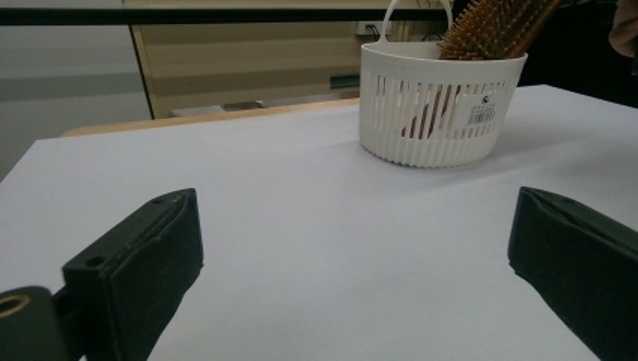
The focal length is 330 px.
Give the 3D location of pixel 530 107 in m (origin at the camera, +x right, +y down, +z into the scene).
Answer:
(0.321, -0.111, 0.493)

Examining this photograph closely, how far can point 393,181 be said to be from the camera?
0.967 ft

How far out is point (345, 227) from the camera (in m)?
0.235

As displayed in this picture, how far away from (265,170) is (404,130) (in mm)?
134

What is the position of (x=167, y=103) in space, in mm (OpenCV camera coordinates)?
(-624, -320, 1337)

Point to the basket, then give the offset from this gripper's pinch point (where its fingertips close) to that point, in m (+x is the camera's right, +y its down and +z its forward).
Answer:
(438,113), offset (0.094, -0.066, 0.169)

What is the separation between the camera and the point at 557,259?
3.02 inches

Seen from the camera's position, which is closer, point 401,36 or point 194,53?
point 194,53

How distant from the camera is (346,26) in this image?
1489 mm

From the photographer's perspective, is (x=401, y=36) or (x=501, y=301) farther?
(x=401, y=36)

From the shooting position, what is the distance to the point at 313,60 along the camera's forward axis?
1.509 metres

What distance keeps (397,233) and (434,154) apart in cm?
10.9

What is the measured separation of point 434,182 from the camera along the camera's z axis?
29.4 centimetres

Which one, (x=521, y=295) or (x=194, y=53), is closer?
(x=521, y=295)

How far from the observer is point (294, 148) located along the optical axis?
0.353m

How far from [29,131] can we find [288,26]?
104.7 cm

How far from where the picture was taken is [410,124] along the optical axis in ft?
0.968

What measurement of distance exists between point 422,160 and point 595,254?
0.246 m
